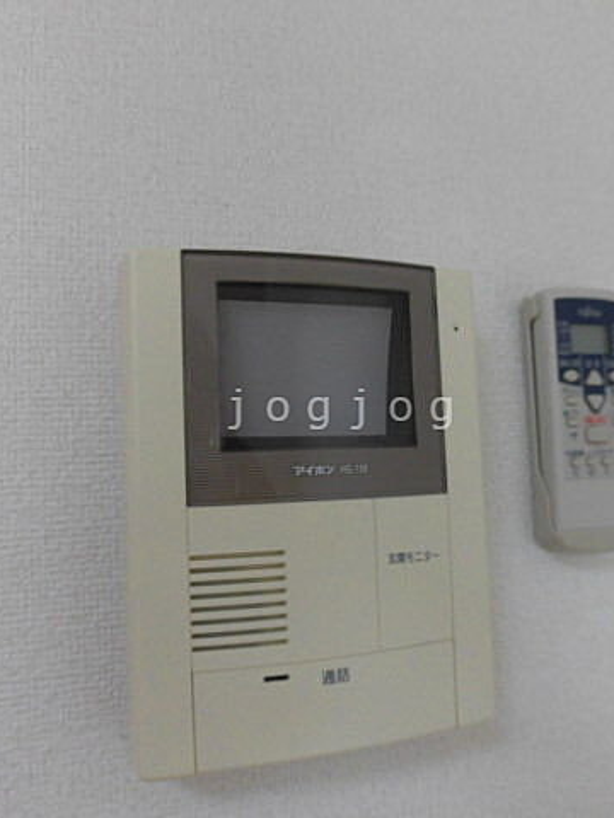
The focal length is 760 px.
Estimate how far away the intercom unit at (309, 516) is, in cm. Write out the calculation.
Opposite edges: (309, 255), (309, 757)
Real size ≈ 23.8 cm
Size in the image = 757 − 255 = 502 px
Depth = focal length × real size ÷ size in the image = 760 × 23.8 ÷ 502 = 36.0 cm
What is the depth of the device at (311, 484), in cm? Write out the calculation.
Opposite edges: (311, 256), (311, 757)
Real size ≈ 23.7 cm
Size in the image = 757 − 256 = 501 px
Depth = focal length × real size ÷ size in the image = 760 × 23.7 ÷ 501 = 36.0 cm
